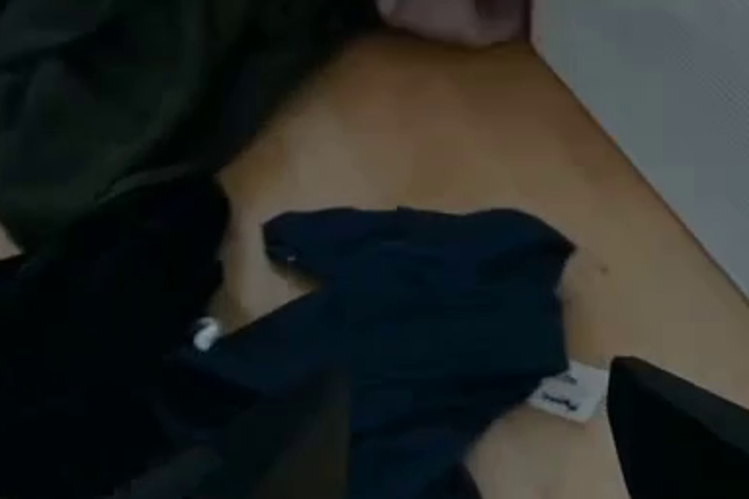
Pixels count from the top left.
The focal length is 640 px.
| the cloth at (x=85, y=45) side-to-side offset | 21 cm to the left |
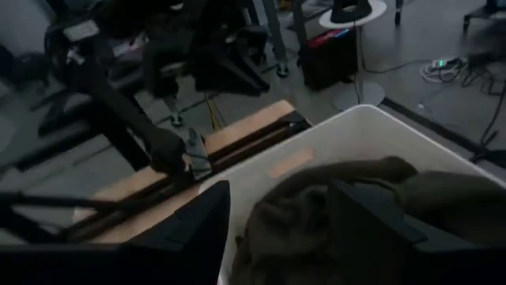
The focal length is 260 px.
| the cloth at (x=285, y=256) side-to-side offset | 3 cm to the right |
